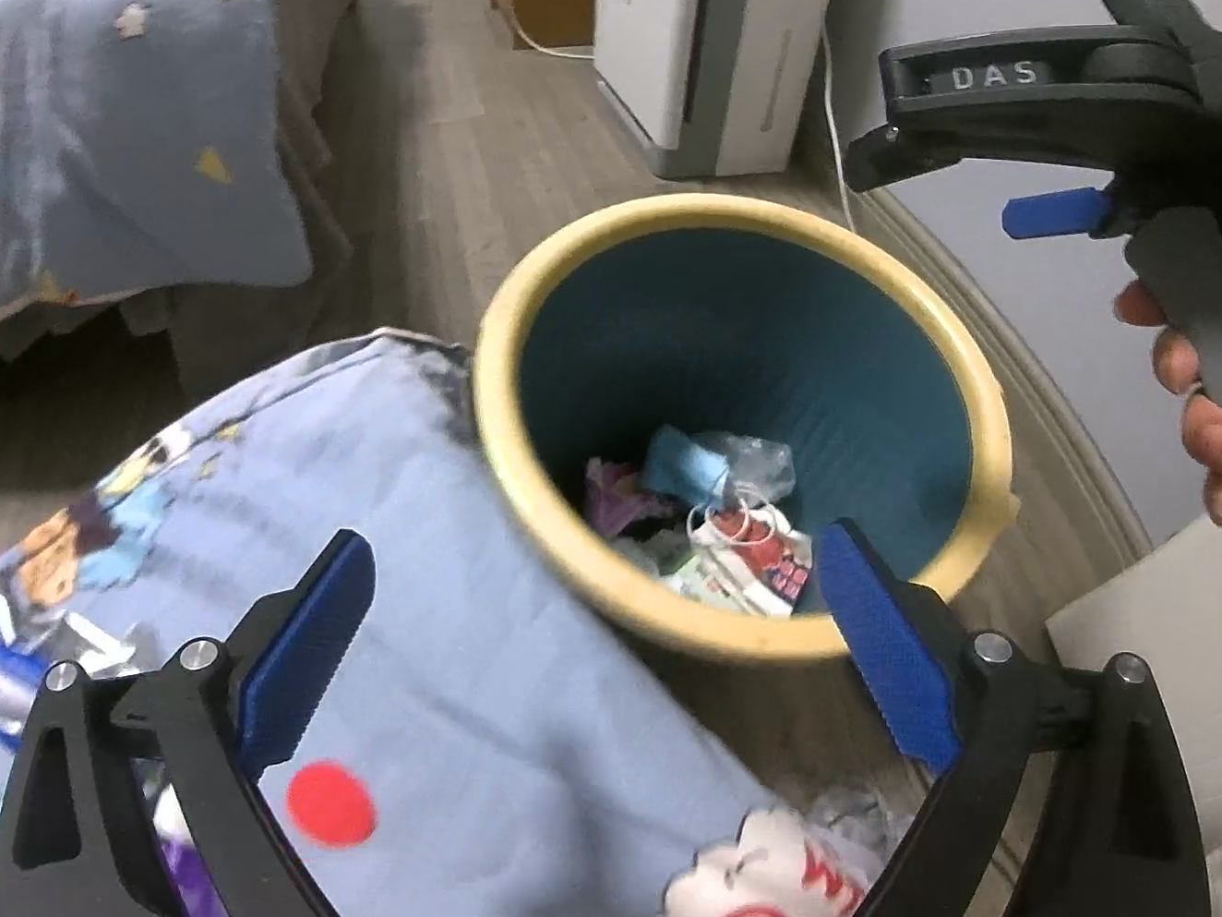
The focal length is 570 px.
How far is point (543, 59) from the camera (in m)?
1.150
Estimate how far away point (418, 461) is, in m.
0.234
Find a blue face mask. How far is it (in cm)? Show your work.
Location: (687, 472)
Opposite edges: (646, 453), (725, 482)
Size in pixels = sqrt((725 - 646)**2 + (482 - 453)**2) = 84 px
True size ~ 6.4 cm
Distance from the camera = focal length * true size / size in pixels = 570 * 6.4 / 84 = 43.4 cm
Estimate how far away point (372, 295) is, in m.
0.637
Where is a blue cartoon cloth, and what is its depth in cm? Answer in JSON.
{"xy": [543, 792], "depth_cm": 15.6}
